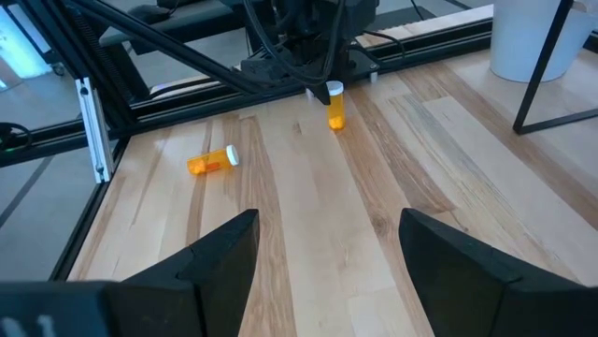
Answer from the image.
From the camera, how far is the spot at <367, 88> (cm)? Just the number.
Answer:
48.5
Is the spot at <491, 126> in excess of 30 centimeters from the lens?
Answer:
yep
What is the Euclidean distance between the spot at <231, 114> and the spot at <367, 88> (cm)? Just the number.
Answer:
22.7
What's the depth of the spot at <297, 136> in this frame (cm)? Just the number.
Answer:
42.8
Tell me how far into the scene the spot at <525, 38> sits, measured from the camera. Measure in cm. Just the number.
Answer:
38.4
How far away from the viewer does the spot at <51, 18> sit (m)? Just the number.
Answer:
0.379
